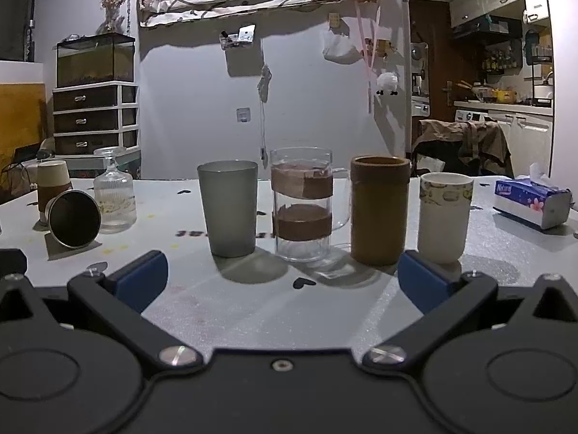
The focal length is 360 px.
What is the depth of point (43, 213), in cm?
51.1
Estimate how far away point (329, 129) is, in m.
1.392
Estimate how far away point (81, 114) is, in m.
1.219
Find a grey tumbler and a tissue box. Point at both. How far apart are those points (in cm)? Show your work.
Grey tumbler: at (228, 183), depth ≈ 40.6 cm
Tissue box: at (540, 205), depth ≈ 42.7 cm
Difference in the image plane ≈ 44.3 cm
Depth difference = 42.7 - 40.6 = 2.1 cm
Total distance = sqrt(difference in the image plane^2 + depth difference^2) = sqrt(44.3^2 + 2.1^2) = 44.3 cm
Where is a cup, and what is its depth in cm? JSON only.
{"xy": [444, 194], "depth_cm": 35.4}
